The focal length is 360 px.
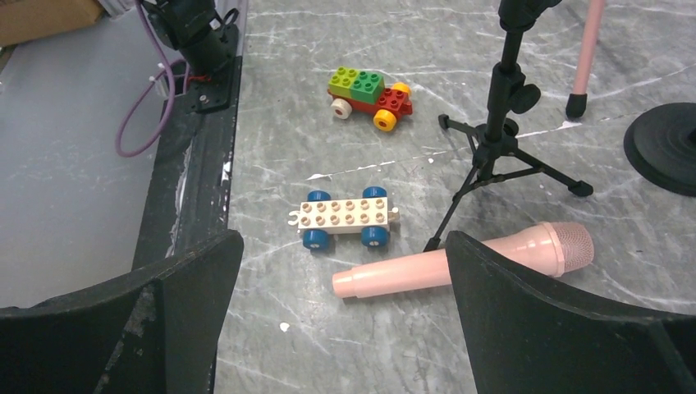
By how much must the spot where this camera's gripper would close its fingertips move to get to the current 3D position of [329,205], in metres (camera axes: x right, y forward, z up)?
(-0.021, 0.237, 0.008)

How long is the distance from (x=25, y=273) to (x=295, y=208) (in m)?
0.364

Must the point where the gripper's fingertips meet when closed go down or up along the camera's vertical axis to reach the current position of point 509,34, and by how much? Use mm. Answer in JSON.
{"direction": "up", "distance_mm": 122}

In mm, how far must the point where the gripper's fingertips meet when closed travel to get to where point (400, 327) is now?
222

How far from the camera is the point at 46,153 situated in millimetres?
567

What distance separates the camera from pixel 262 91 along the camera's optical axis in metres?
0.542

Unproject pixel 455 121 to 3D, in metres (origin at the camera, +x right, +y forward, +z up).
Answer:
(0.122, 0.428, 0.088)

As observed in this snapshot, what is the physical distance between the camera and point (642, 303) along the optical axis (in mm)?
307

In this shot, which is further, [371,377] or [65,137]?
[65,137]

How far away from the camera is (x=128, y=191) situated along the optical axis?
489 mm

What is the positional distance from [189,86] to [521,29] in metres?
0.519

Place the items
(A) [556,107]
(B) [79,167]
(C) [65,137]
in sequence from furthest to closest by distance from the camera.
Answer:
(C) [65,137] → (B) [79,167] → (A) [556,107]

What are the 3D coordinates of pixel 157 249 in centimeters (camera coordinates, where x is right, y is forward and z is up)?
(-23.9, 43.1, -6.5)

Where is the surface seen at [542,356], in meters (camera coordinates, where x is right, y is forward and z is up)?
(0.039, 0.073, -0.033)

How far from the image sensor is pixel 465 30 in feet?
1.700

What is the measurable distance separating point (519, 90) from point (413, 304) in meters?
0.212

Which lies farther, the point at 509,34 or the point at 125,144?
the point at 125,144

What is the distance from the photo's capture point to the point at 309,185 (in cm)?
43.9

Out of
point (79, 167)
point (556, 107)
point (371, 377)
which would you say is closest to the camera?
point (371, 377)

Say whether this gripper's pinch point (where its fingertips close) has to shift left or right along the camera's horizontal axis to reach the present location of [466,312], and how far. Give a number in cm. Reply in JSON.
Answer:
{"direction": "right", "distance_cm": 4.4}

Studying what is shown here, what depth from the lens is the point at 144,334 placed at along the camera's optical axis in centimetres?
8.4

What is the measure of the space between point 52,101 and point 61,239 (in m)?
0.325

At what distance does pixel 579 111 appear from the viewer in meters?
0.398

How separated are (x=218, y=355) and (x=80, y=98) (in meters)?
0.553

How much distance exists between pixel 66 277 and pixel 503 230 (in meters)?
0.520

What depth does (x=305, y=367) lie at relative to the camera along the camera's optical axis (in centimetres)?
33.7
